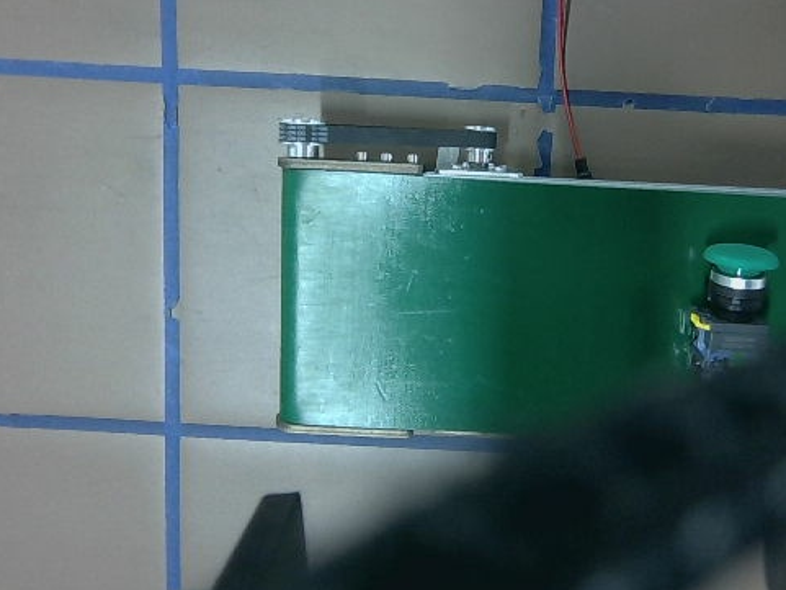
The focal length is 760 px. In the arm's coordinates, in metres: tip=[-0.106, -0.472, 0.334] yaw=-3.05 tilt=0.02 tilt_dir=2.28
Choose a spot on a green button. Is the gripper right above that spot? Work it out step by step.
Green button: pixel (734, 259)
Where the gripper would land: (527, 505)
Error right in the image ≈ 0.130 m
Error up in the image ≈ 0.009 m
Image right, in the arm's axes = (cos(yaw), sin(yaw)) = (cos(-3.05), sin(-3.05)) = (-0.996, -0.091)
Image up, in the arm's axes = (-sin(yaw), cos(yaw)) = (0.091, -0.996)
Move = error right * image right + error up * image up = 0.130 * (-0.996, -0.091) + 0.009 * (0.091, -0.996) = (-0.129, -0.021) m
Goal = tip + move = (-0.106, -0.472) + (-0.129, -0.021) = (-0.235, -0.493) m
Distance to move = sqrt((-0.129)^2 + (-0.021)^2) = 0.131 m
Lined up (within 0.02 m)? 0.131 >= 0.02, so no
